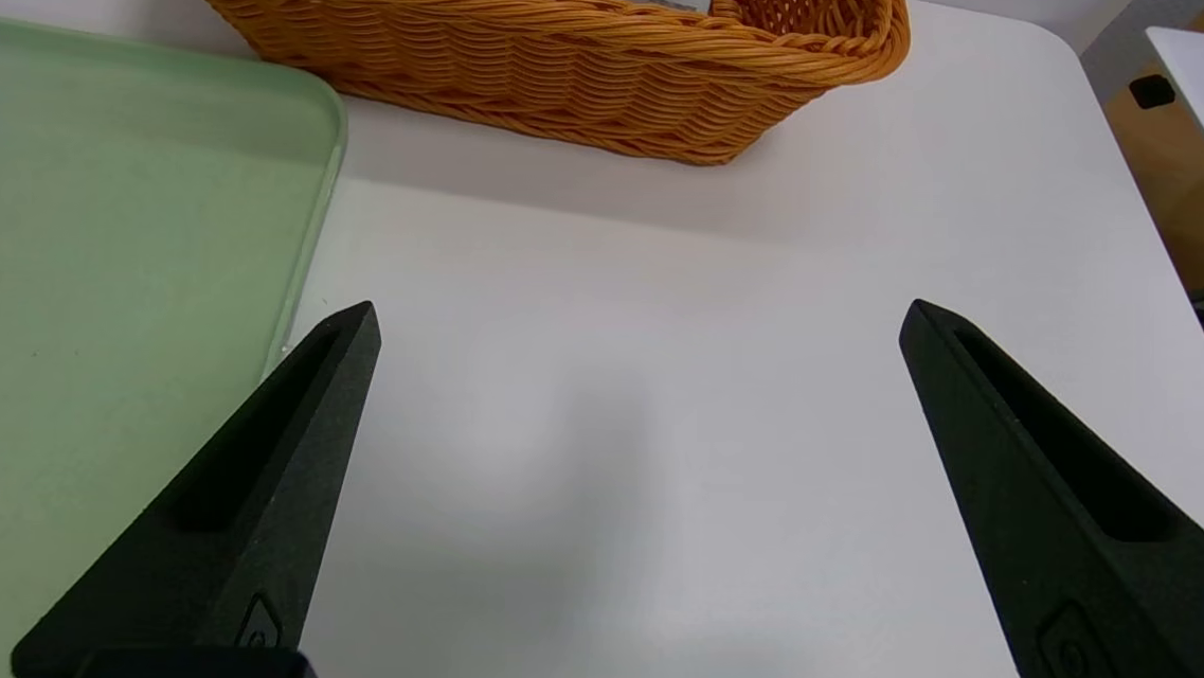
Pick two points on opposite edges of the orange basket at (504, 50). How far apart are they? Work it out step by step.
True size ≈ 24.6 cm
Opposite edges: (288, 65), (897, 65)
Size in the image = 897 − 288 = 609 px
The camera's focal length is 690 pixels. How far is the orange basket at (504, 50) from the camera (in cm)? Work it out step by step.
Depth = focal length × true size ÷ size in the image = 690 × 24.6 ÷ 609 = 27.9 cm
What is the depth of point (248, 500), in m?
0.077
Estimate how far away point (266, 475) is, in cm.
8.1
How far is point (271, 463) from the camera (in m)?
0.083
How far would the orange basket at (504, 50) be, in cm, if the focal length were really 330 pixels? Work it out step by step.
Depth = focal length × true size ÷ size in the image = 330 × 24.6 ÷ 609 = 13.3 cm
